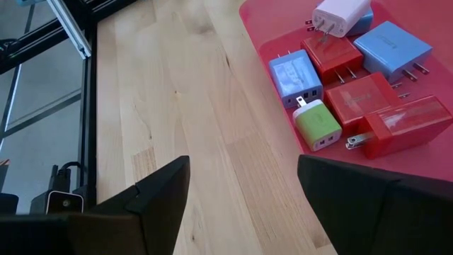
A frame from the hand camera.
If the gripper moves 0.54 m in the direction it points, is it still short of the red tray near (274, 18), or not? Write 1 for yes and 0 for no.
0
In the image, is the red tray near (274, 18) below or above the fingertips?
above
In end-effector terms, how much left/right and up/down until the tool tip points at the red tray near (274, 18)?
0.053 m to the right, 0.084 m up
